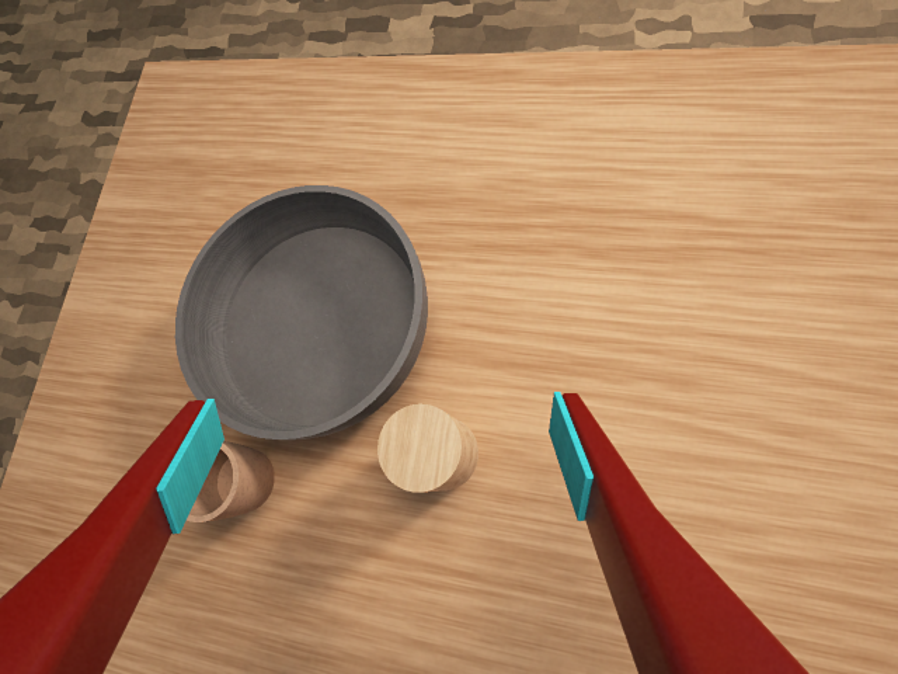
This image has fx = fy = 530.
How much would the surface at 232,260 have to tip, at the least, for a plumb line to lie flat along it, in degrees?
12°.

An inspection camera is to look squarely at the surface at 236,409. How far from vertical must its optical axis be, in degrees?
81°.

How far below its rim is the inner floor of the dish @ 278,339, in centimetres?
2.6 centimeters.

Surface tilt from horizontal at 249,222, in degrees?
85°.

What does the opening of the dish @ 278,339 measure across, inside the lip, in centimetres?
10.9 centimeters.

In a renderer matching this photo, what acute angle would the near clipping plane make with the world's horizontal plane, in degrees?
19°.

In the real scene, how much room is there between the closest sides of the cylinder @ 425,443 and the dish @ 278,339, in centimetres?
1.2 centimeters.

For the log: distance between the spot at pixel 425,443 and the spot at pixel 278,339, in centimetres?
10.3 centimeters.

